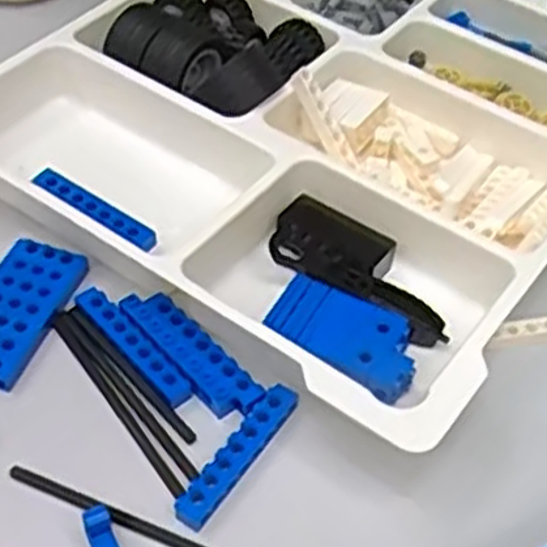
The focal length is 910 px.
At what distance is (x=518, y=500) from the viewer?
1.066ft

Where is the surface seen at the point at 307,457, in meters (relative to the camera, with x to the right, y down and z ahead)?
(0.012, 0.067, 0.330)

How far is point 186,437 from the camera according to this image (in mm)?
327

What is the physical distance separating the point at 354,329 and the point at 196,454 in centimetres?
7.6

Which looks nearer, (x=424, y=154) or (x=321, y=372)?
(x=321, y=372)

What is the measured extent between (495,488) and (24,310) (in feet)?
0.621

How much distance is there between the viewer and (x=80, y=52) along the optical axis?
43.7 centimetres

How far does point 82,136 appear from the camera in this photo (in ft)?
1.463

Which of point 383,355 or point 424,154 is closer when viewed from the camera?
point 383,355

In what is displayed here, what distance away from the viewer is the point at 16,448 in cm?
32.1

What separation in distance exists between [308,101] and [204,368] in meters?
0.148

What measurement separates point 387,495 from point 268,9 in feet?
0.881

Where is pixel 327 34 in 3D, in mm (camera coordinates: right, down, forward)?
(27, -119, 462)

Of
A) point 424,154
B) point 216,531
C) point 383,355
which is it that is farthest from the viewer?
point 424,154

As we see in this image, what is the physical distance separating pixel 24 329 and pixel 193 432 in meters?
0.078

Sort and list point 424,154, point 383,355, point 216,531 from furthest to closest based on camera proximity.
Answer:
point 424,154 > point 383,355 > point 216,531

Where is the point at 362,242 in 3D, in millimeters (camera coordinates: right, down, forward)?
(37, -13, 383)

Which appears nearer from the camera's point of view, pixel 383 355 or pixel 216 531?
pixel 216 531

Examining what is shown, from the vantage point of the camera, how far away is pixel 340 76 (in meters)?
0.448

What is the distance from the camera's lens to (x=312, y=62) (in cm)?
44.3

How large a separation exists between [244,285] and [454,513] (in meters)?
0.128

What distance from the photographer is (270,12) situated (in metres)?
0.478

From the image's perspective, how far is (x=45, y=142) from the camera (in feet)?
1.431
